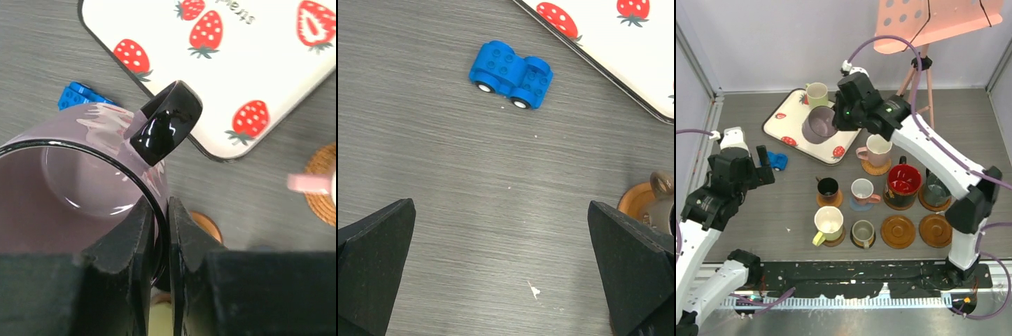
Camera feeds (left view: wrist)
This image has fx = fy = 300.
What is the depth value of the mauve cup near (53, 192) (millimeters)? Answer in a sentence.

The range from the camera to the mauve cup near (53, 192) is 179 mm.

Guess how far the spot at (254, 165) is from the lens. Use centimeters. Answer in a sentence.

The spot at (254, 165) sits 39.6 cm from the camera.

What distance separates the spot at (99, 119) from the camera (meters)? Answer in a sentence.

The depth of the spot at (99, 119) is 0.146 m.

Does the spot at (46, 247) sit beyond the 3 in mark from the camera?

yes

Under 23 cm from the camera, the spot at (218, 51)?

no

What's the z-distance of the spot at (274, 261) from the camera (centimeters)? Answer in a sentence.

The z-distance from the camera to the spot at (274, 261) is 3.4 cm.

